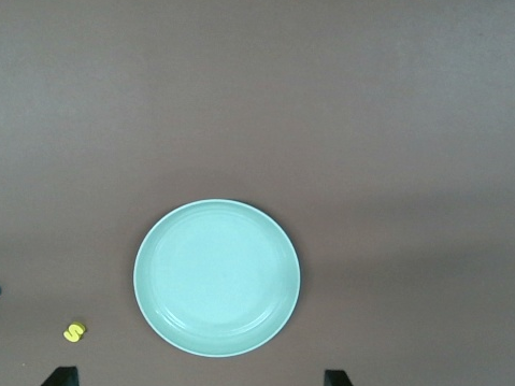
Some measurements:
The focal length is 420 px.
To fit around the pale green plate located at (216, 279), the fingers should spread 198 millimetres.
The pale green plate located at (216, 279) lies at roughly 516 millimetres from the camera.
